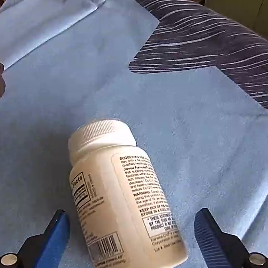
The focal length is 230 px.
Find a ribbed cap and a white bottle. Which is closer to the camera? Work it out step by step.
Ribbed cap: pixel (102, 132), depth ≈ 11.9 cm
White bottle: pixel (125, 206), depth ≈ 9.7 cm
Compare the depths: 9.7 < 11.9
Closer: white bottle
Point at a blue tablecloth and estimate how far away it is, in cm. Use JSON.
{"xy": [204, 154], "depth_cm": 15.7}
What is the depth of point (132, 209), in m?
0.097
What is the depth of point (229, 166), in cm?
15.2
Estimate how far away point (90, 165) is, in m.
0.110
